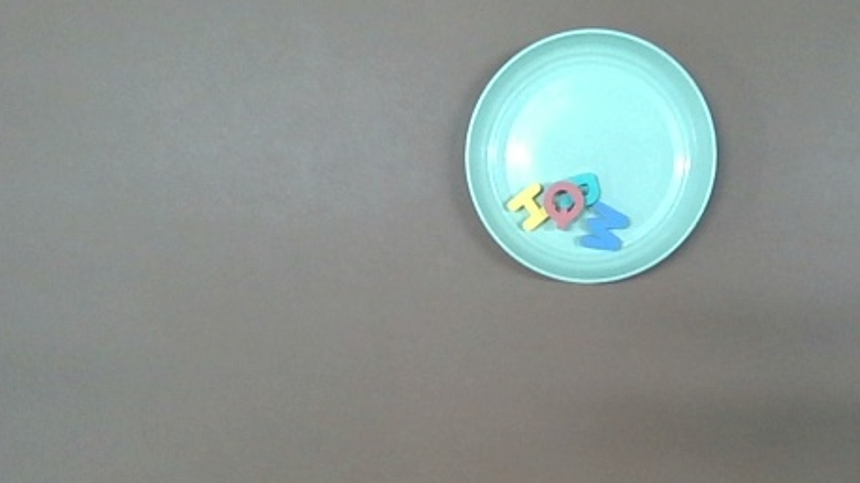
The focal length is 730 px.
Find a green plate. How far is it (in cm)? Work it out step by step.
Position in the image: (603, 100)
Edges: (591, 31), (591, 284)
Size in the image = 284 − 31 = 253 px
Real size ≈ 20.0 cm
Distance from the camera = focal length × real size ÷ size in the image = 730 × 20.0 ÷ 253 = 57.7 cm
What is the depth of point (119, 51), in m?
0.602
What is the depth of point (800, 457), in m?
0.632
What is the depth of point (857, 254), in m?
0.608
